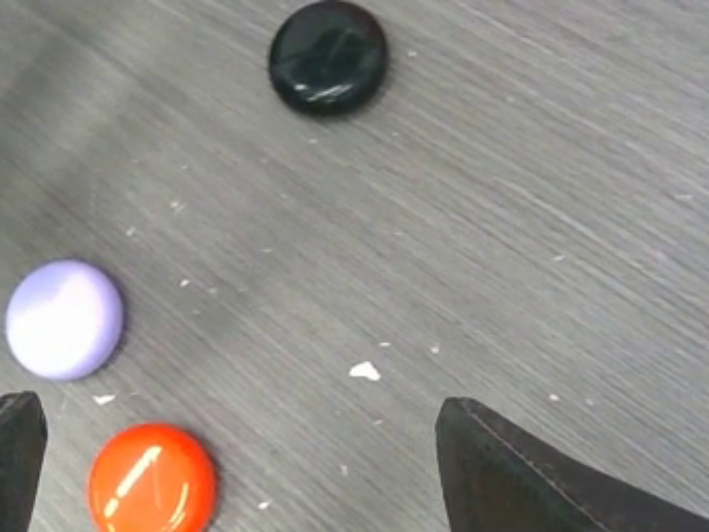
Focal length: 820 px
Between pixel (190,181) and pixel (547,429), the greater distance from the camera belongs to pixel (190,181).
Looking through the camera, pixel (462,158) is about 326 mm away.
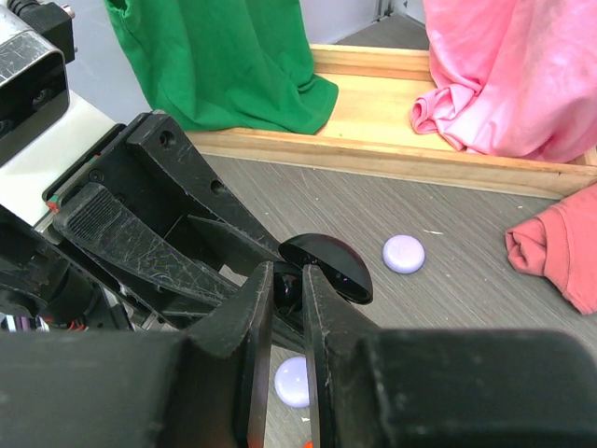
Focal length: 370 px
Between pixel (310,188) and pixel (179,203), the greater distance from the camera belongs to pixel (310,188).
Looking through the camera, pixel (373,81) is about 628 mm away.
